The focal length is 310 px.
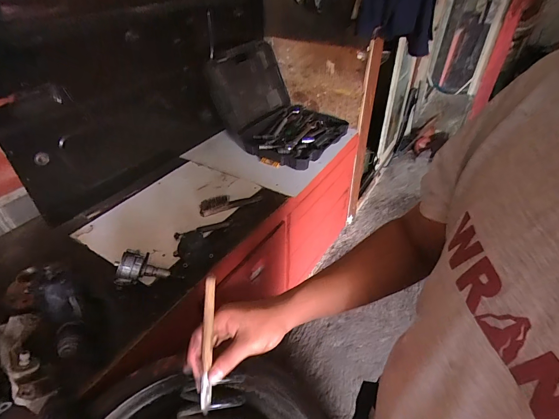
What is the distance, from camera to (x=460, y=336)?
0.774ft

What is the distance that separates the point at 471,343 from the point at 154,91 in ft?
4.143

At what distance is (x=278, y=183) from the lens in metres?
1.178

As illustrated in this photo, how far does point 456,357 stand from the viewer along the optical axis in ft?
0.786

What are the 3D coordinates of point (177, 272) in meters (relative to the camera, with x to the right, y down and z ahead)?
(-0.278, 0.170, 0.853)

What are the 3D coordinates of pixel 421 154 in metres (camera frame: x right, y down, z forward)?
(1.086, -0.423, 2.402)

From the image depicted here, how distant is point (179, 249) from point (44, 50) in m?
0.627

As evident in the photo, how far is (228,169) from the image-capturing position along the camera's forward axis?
4.075 feet

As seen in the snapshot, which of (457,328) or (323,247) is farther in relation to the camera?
(323,247)

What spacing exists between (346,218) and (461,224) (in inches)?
63.39

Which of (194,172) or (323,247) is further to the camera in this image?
(323,247)

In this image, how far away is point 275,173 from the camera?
1.230 m

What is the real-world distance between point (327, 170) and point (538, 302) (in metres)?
1.148

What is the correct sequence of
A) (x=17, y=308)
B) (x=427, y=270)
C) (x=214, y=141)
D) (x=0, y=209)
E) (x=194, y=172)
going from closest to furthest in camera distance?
(x=427, y=270) < (x=17, y=308) < (x=0, y=209) < (x=194, y=172) < (x=214, y=141)

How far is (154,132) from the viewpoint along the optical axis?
1.305 meters

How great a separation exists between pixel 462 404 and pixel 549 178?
0.569 feet

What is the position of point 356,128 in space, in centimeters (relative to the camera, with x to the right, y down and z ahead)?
(36.5, -38.6, 149.3)

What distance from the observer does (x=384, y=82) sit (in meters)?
1.729

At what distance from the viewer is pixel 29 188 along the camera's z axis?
919 mm

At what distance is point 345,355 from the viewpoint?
1.345m

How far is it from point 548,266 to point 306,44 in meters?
1.412

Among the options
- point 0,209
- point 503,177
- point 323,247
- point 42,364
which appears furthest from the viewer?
point 323,247
